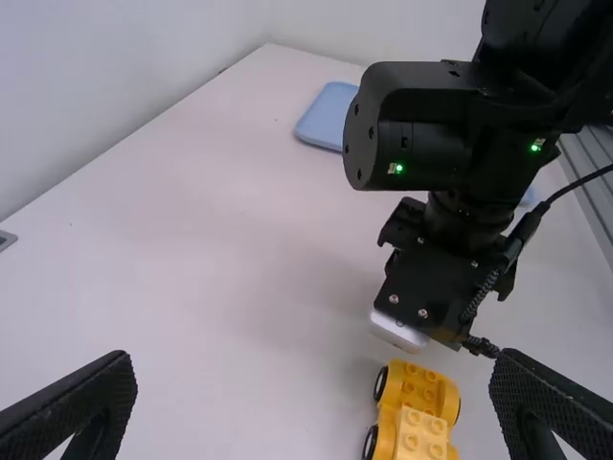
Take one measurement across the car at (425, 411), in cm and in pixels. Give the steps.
Real span ~ 6.0 cm
Endpoints: (377, 410), (458, 412)
Span in pixels = sqrt((458 - 377)**2 + (412 - 410)**2) = 81 px
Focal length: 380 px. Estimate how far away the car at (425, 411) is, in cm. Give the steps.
Distance = focal length * real span / span in pixels = 380 * 6.0 / 81 = 28.1 cm
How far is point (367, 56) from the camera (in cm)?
87.3
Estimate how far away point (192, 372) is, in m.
0.290
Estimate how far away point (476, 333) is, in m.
0.364
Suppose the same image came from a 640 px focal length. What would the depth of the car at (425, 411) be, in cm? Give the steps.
Distance = focal length * real span / span in pixels = 640 * 6.0 / 81 = 47.4 cm
